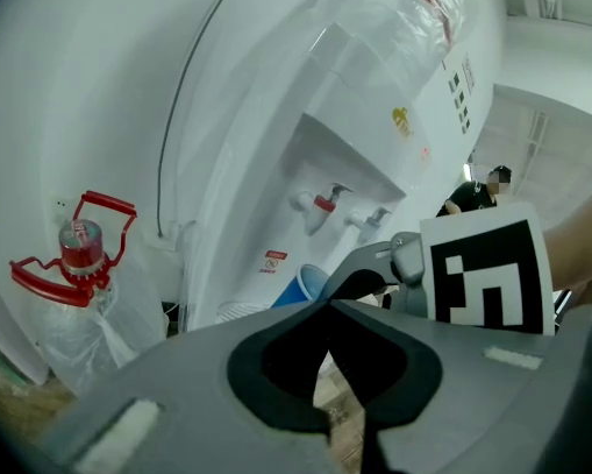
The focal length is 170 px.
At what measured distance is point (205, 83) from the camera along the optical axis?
0.25m

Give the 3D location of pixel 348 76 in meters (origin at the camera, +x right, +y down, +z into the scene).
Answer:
(0.044, -0.149, 0.119)

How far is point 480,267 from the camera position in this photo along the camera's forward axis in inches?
2.10

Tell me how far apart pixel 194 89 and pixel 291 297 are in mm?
401

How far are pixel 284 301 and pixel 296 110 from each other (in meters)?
0.19

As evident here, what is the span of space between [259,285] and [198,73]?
406 millimetres

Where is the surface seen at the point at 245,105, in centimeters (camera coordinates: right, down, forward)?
(-10.1, -23.9, 27.3)

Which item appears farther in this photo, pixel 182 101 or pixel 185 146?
pixel 185 146

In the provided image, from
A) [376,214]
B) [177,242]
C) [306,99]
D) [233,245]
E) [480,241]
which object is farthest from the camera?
[177,242]

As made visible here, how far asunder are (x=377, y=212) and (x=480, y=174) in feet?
18.79

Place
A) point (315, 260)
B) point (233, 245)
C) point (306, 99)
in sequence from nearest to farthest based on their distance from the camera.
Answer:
point (306, 99), point (233, 245), point (315, 260)

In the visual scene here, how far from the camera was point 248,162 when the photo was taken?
5.63 inches

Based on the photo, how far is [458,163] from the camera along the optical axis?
0.86 m

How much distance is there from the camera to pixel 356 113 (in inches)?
5.69

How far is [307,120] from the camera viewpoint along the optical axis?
139mm

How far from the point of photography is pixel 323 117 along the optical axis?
5.41 inches

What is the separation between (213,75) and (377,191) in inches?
15.09

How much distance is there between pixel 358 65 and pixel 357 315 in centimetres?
20.8

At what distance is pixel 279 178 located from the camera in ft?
0.62

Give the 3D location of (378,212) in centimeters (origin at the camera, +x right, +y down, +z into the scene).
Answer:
(11.8, -3.4, 23.2)

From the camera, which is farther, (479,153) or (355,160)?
(479,153)

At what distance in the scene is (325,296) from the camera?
0.18 meters

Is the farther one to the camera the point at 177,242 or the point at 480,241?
the point at 177,242
